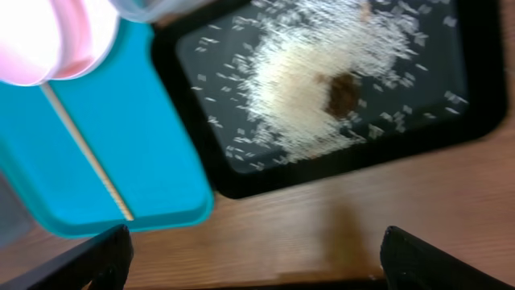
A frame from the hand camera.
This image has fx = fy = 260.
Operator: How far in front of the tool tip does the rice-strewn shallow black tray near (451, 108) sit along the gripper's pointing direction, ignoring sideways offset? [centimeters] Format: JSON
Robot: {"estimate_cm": 16.8}
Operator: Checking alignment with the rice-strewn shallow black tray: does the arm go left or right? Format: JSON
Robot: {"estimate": "right"}
